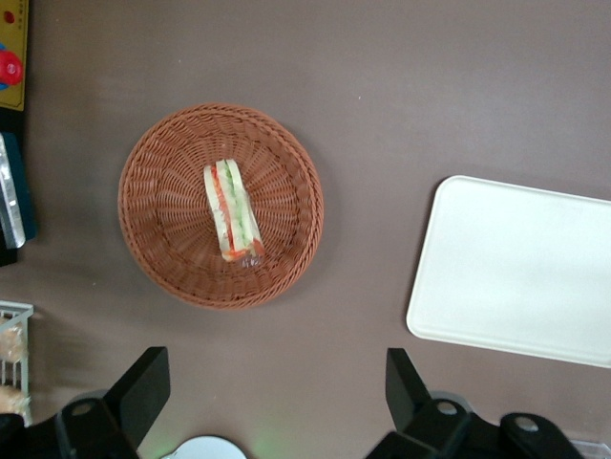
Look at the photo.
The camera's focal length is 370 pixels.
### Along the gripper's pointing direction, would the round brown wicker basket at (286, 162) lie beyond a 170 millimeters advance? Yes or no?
Yes.

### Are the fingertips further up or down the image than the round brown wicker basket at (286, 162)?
Down.

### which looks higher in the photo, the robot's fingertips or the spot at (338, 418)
The robot's fingertips.

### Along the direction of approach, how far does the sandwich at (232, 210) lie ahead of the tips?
334 millimeters.

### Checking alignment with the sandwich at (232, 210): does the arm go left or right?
Left.

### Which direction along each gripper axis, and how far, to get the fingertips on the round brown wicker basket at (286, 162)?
17 millimeters to the left / 93 millimeters up / 398 millimeters forward.

